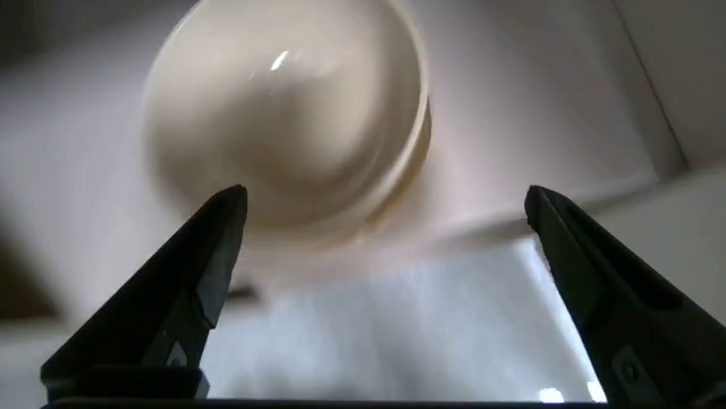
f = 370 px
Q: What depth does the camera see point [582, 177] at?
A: 0.199 m
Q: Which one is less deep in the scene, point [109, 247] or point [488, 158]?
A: Point [488, 158]
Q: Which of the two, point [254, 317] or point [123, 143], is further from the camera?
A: Point [254, 317]
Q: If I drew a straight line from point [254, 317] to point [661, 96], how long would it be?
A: 0.612 m
